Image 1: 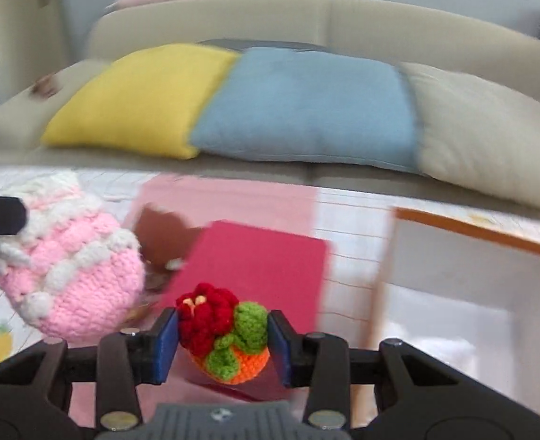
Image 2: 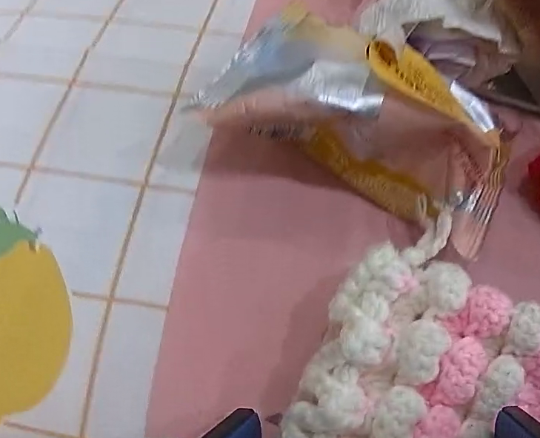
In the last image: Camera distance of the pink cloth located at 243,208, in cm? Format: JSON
{"answer_cm": 20.5}
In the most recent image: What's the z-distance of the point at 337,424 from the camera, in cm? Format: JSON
{"answer_cm": 13.4}
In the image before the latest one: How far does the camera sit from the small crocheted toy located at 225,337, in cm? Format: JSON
{"answer_cm": 13.0}
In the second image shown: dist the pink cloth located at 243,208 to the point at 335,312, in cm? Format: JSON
{"answer_cm": 6.8}
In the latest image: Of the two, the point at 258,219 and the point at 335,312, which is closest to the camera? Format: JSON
{"answer": "point at 335,312"}
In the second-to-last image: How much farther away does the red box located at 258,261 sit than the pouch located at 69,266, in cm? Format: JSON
{"answer_cm": 14.8}
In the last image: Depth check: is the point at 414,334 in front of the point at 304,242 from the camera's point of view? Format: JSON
{"answer": true}
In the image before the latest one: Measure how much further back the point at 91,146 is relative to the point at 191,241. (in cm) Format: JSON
{"answer_cm": 35.7}
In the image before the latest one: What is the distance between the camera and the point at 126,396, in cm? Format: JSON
{"answer_cm": 5.9}
